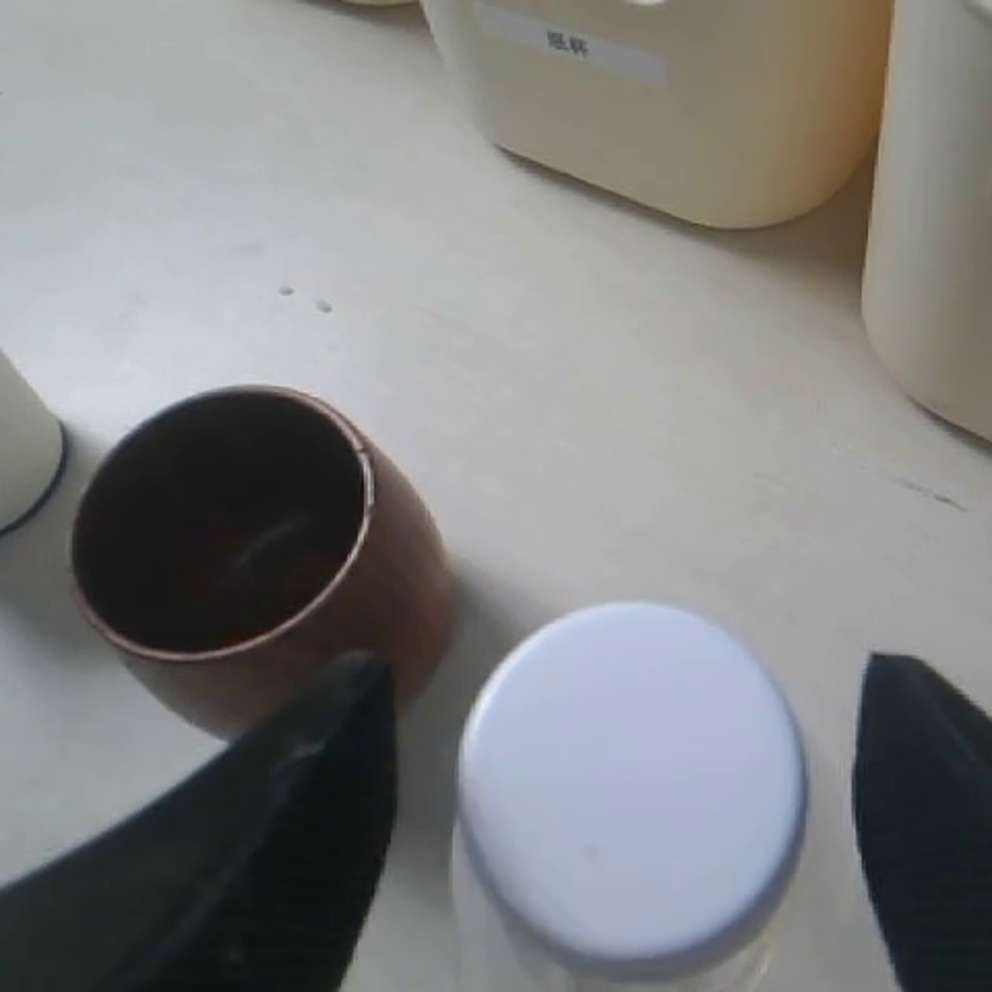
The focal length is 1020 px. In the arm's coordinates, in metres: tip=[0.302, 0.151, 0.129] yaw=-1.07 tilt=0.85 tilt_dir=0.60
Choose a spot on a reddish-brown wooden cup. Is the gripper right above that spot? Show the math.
Reddish-brown wooden cup: at (234, 548)
Spot straight below the gripper: (631, 723)
Error right in the picture ~ -0.114 m
Error up in the picture ~ 0.073 m
Picture right, in the arm's axes = (cos(yaw), sin(yaw)) = (cos(-1.07), sin(-1.07)) = (0.480, -0.877)
Picture up, in the arm's axes = (-sin(yaw), cos(yaw)) = (0.877, 0.480)
Move = error right * picture right + error up * picture up = -0.114 * (0.480, -0.877) + 0.073 * (0.877, 0.480) = (0.009, 0.135) m
Target = tip + move = (0.302, 0.151) + (0.009, 0.135) = (0.311, 0.286) m
Distance to move = sqrt(0.009**2 + 0.135**2) = 0.135 m
Lined up (within 0.02 m)? 0.135 >= 0.02, so no
